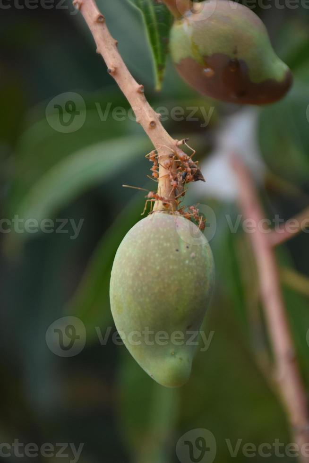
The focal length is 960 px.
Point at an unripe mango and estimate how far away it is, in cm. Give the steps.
Position in the image: (162, 294)
Edge pixels: (159, 383), (164, 213)
Apparent size = sqrt((164 - 159)**2 + (383 - 213)**2) = 170 px
Real size ~ 5.7 cm
Depth = focal length * real size / apparent size = 960 * 5.7 / 170 = 32.2 cm
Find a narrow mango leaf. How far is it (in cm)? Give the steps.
Position in the image: (79, 175)
Edge pixels: (17, 212), (143, 137)
Apparent size = sqrt((143 - 17)**2 + (212 - 137)**2) = 147 px
Real size ~ 8.3 cm
Depth = focal length * real size / apparent size = 960 * 8.3 / 147 = 54.2 cm
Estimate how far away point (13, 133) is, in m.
0.661
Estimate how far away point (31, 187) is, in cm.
54.9
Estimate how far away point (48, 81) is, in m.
0.648
